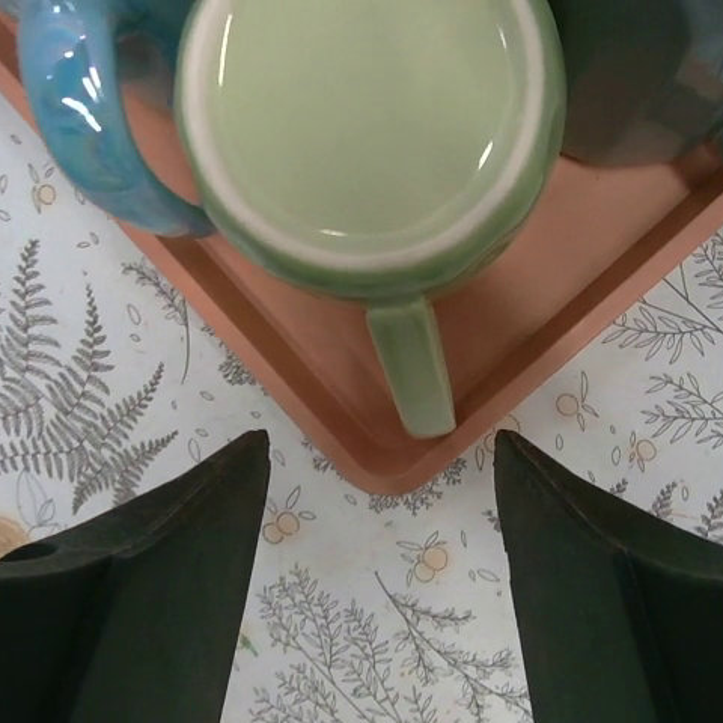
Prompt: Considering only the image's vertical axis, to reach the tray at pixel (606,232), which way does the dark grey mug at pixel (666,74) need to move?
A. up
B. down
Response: B

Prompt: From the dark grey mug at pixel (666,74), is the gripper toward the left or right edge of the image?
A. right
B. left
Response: B

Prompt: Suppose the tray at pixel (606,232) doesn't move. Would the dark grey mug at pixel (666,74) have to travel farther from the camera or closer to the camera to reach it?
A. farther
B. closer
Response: A

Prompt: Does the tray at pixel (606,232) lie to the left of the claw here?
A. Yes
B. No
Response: B

